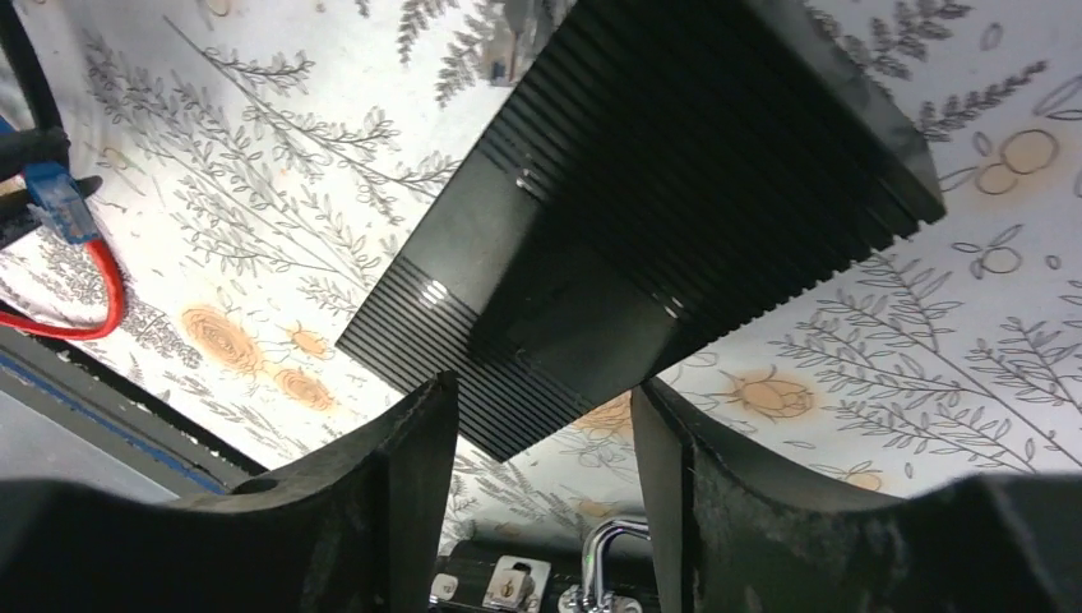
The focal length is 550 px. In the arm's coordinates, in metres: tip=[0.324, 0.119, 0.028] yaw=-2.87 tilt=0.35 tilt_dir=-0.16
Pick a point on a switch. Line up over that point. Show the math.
Switch: pixel (665, 192)
Where the gripper would land: (543, 380)
Error right in the picture ≈ 0.025 m
Error up in the picture ≈ 0.063 m
Picture right, in the arm's axes = (cos(yaw), sin(yaw)) = (cos(-2.87), sin(-2.87)) = (-0.963, -0.268)
Picture up, in the arm's axes = (-sin(yaw), cos(yaw)) = (0.268, -0.963)
Move = error right × picture right + error up × picture up = 0.025 × (-0.963, -0.268) + 0.063 × (0.268, -0.963) = (-0.007, -0.067) m
Target = tip + move = (0.324, 0.119) + (-0.007, -0.067) = (0.317, 0.052) m
Distance to move = √((-0.007)² + (-0.067)²) = 0.067 m
Lined up before the move (within 0.02 m)? 0.067 ≥ 0.02, so no
